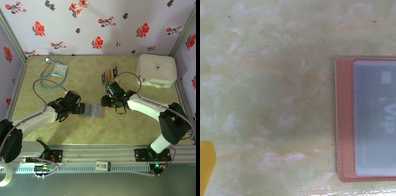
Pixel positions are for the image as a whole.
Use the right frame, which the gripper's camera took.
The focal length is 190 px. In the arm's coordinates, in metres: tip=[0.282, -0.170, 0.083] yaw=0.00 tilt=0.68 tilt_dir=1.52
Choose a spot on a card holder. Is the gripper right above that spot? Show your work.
Card holder: pixel (378, 121)
Where the gripper would land: (305, 128)
Offset right in the picture ≈ 0.065 m
Offset up in the picture ≈ 0.006 m
Picture right, in the arm's axes = (cos(yaw), sin(yaw)) = (cos(0.00), sin(0.00)) = (1.000, 0.000)
Picture up, in the arm's axes = (-sin(yaw), cos(yaw)) = (0.000, 1.000)
Move = offset right · picture right + offset up · picture up = 0.065 · (1.000, 0.000) + 0.006 · (0.000, 1.000) = (0.065, 0.006) m
Target = tip + move = (0.282, -0.170) + (0.065, 0.006) = (0.347, -0.164) m
Distance to move = √(0.065² + 0.006²) = 0.065 m
Lined up (within 0.02 m)? 0.065 ≥ 0.02, so no
